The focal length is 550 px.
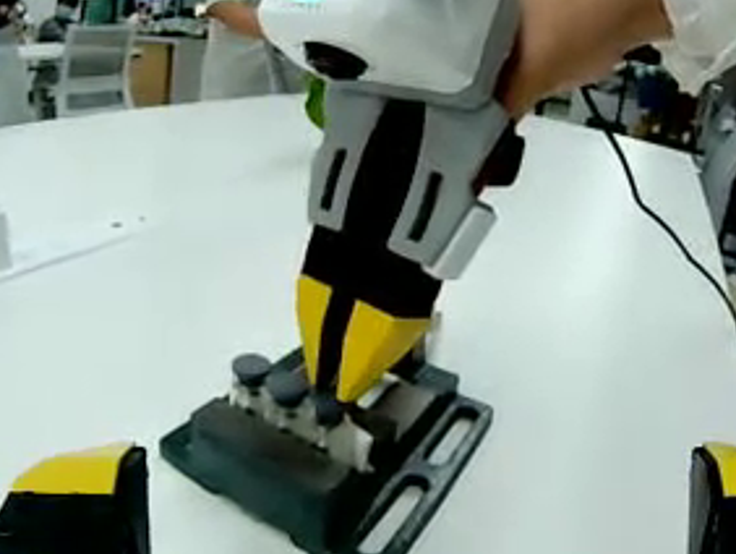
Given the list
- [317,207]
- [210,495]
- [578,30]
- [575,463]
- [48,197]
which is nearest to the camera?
[578,30]

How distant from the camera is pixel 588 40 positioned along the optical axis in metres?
0.193

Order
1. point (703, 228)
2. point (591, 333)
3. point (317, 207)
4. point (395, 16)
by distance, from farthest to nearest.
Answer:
point (703, 228) → point (591, 333) → point (317, 207) → point (395, 16)

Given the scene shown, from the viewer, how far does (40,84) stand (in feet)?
9.622

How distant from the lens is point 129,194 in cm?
64.4

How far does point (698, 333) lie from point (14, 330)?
60.4 cm

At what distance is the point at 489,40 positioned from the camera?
6.62 inches

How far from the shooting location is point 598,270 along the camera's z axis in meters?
0.610

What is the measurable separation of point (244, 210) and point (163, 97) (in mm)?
4679

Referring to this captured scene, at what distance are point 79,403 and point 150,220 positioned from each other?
1.049ft

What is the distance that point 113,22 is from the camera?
3467mm

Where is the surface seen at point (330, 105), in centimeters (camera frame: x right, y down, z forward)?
(-1.7, -7.3, 22.7)

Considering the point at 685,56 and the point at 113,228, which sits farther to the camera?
the point at 113,228

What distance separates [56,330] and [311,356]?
0.788 feet

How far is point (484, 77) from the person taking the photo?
174mm

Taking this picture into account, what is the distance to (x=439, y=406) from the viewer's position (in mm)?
320

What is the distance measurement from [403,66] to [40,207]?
0.560m

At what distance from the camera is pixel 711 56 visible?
20.1 centimetres

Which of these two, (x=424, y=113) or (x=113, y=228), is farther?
(x=113, y=228)

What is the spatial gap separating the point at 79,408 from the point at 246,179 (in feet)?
1.712

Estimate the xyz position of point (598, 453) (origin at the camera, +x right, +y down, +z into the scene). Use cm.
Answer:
(14.3, 11.4, 31.5)

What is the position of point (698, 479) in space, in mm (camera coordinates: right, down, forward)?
(67, 44, 94)
